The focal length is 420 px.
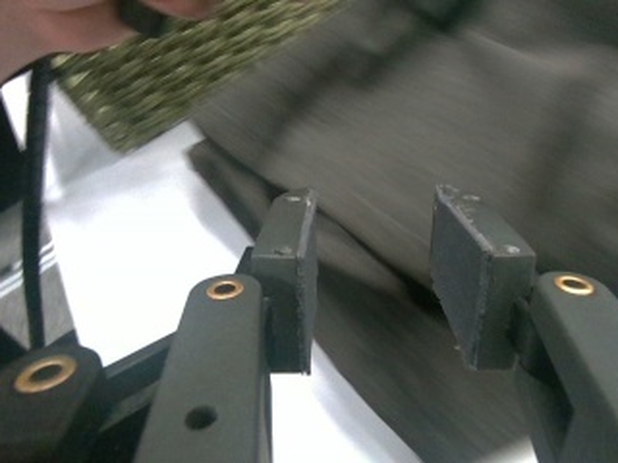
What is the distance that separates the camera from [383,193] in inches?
9.17

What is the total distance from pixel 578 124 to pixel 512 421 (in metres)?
0.161

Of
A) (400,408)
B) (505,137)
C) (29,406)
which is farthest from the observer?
(505,137)

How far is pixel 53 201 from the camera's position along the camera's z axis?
300 mm

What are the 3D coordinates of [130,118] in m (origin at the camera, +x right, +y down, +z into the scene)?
(-0.118, -0.075, 0.289)

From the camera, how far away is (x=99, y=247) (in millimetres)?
261

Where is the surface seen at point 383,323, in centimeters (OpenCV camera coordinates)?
(3.4, 4.1, 18.6)

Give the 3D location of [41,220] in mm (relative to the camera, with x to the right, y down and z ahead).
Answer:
(-178, -7, 296)

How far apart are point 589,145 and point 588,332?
0.633ft

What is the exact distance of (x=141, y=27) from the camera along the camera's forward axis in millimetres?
195

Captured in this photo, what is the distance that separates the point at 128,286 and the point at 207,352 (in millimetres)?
195

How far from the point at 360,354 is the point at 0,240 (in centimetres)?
138.1

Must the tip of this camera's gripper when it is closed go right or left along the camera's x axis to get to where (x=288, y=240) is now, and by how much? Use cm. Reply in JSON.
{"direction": "left", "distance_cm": 2.3}

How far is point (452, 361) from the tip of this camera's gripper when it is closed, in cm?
8.5

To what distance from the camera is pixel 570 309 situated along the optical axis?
0.062 meters

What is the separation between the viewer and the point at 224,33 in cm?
28.6

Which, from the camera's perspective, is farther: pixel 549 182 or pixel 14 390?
pixel 549 182

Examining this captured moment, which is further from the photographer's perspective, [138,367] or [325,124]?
[325,124]

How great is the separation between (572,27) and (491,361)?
0.856 feet

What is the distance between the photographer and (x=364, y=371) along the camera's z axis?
177 mm

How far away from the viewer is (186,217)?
0.848 ft

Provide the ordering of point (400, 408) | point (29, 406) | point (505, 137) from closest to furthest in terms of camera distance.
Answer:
1. point (29, 406)
2. point (400, 408)
3. point (505, 137)

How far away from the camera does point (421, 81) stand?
0.882 feet

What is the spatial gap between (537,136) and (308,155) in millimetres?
134

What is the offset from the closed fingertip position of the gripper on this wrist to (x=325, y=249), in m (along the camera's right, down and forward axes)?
(-0.010, 0.003, 0.107)

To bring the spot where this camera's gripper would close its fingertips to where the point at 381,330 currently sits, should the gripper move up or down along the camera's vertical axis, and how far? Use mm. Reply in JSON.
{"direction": "down", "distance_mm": 38}

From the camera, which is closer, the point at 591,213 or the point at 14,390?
the point at 14,390
